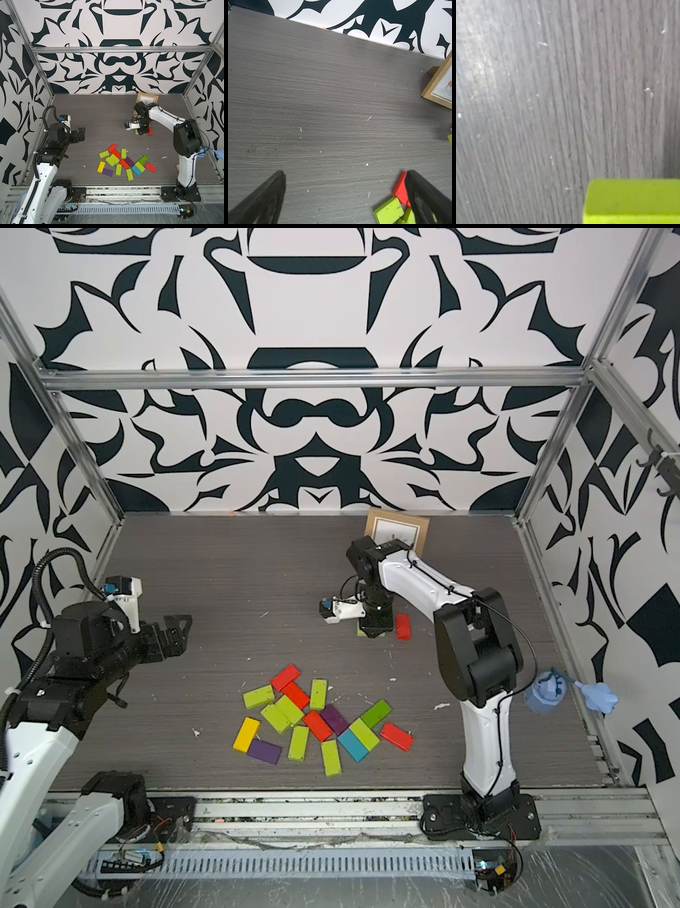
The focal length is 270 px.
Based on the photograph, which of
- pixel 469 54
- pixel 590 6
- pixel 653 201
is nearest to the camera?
pixel 653 201

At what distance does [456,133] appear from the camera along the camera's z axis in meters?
0.143

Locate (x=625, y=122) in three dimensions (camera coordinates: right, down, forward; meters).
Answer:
(0.026, 0.004, 0.121)

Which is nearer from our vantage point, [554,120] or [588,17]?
[588,17]

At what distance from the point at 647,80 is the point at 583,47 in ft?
0.099

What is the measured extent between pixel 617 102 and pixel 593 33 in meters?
0.030

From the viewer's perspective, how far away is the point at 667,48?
10.5 cm

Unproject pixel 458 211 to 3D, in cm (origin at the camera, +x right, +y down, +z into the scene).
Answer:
(-5.4, 4.8, 16.2)

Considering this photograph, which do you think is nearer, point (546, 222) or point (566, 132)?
point (566, 132)

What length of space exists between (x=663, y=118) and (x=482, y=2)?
0.284 ft

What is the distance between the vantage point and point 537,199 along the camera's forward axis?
149mm

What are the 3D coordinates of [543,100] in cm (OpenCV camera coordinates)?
(-1.0, -0.5, 12.6)

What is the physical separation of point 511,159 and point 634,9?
0.289ft

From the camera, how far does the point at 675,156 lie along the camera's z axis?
0.122 meters

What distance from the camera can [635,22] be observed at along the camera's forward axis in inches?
4.10

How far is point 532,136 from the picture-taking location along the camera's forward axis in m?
0.135

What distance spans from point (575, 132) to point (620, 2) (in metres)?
0.058

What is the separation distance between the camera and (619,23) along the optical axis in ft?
0.347

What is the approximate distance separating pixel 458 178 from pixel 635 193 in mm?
106

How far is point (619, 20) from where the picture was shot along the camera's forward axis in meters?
0.105

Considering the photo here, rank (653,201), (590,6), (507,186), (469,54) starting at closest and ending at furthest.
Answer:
(653,201)
(590,6)
(469,54)
(507,186)

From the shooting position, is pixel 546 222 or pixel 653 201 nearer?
pixel 653 201

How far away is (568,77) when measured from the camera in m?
0.120
